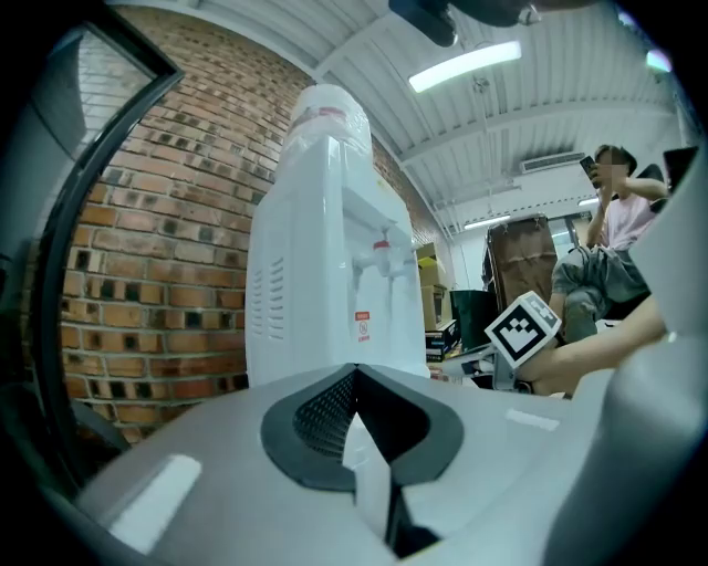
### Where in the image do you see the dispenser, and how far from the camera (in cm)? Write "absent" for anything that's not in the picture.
<320, 254>, 16 cm

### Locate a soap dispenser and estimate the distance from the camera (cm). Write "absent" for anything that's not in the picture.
absent

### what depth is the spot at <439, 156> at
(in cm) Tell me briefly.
It's 216 cm away.

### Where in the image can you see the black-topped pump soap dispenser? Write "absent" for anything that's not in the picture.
absent

